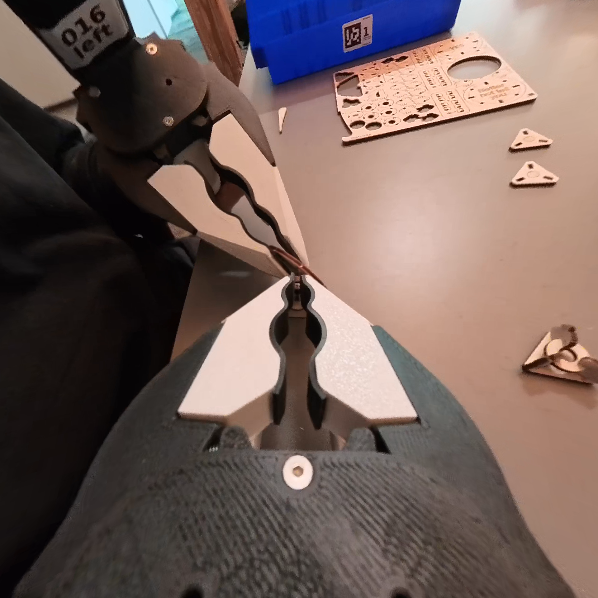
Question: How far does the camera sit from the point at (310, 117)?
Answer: 32.7 centimetres

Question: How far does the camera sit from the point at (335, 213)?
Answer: 23.4 centimetres

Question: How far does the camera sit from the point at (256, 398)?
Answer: 6.8 centimetres

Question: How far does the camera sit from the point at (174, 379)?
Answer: 7.3 centimetres

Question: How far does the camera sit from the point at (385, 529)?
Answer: 4.3 centimetres

